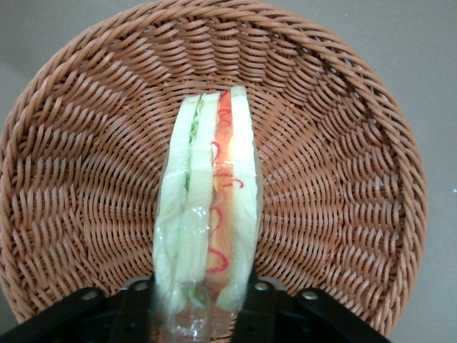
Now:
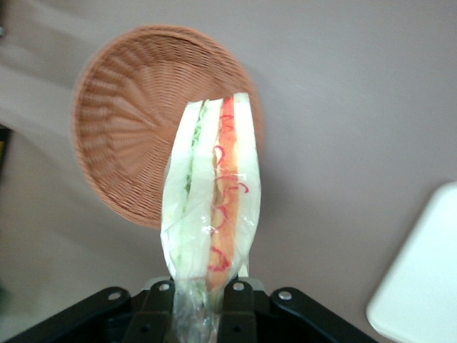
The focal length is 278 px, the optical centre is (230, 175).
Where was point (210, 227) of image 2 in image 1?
moved
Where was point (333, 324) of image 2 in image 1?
on the gripper
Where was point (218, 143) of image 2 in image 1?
moved
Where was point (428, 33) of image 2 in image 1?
out of view
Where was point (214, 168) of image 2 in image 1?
moved
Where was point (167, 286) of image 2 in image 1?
on the gripper
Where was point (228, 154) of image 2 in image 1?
moved
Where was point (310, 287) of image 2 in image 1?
out of view
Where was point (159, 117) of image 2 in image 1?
hidden
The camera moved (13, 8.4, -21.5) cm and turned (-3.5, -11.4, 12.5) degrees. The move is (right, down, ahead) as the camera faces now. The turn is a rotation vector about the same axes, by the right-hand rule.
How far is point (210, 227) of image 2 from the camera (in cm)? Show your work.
Match in image 1: it moved, so can't triangulate
Depth by eye ≈ 12.7 cm
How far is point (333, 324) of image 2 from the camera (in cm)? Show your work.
Match in image 1: it moves with the camera, so can't triangulate
Depth by eye ≈ 9.2 cm
